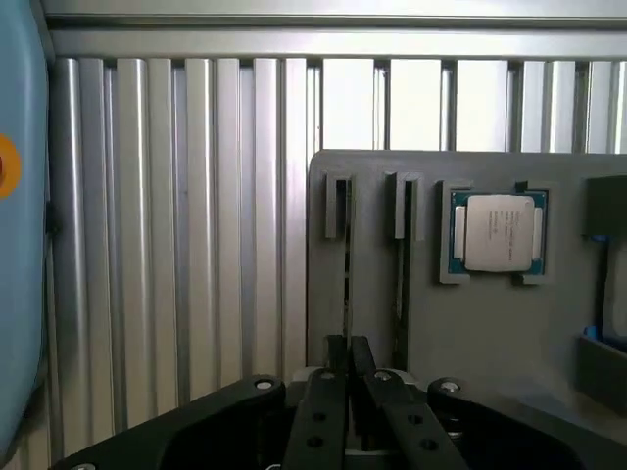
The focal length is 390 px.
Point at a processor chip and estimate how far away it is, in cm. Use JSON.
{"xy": [500, 219], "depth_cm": 20.9}
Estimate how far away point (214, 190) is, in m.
0.231
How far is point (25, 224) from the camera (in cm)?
19.0
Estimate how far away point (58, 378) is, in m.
0.237
